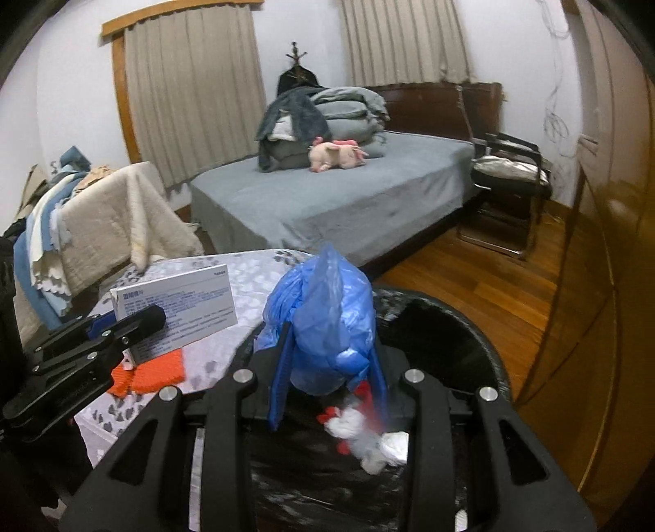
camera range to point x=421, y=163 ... 121.0 cm.
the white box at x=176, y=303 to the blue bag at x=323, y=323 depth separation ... 5.8 cm.
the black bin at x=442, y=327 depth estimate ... 32.2 cm.
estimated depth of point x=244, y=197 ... 107.1 cm.
